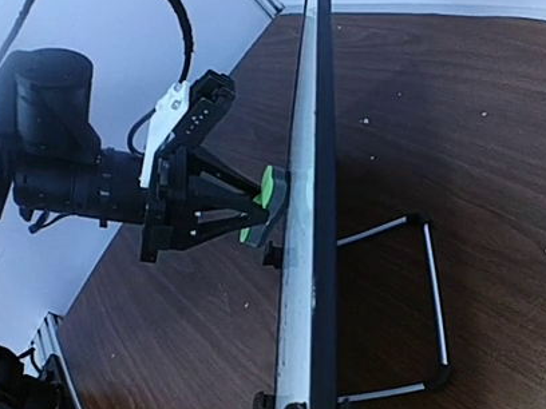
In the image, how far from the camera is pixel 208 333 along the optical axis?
489 mm

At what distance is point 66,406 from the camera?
0.587 meters

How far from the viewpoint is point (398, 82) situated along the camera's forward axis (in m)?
0.495

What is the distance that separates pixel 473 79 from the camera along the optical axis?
0.425m

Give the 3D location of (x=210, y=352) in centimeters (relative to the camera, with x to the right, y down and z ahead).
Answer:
(-6.9, 16.0, 47.2)

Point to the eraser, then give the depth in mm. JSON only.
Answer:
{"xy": [268, 191], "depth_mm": 371}

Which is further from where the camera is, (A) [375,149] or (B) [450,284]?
(A) [375,149]

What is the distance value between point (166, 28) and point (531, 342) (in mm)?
723

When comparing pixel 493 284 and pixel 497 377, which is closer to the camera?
pixel 497 377

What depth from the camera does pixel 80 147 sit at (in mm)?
314

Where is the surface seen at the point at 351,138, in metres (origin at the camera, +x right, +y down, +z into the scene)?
(0.088, -0.075, 0.503)

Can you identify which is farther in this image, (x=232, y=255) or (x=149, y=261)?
(x=232, y=255)

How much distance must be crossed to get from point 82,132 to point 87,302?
0.487m

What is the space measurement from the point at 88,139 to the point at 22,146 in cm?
5.2

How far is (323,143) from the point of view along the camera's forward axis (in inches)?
5.14

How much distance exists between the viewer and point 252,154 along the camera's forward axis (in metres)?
0.606

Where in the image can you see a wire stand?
(432, 294)

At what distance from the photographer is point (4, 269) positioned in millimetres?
714

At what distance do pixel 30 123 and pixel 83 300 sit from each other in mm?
512
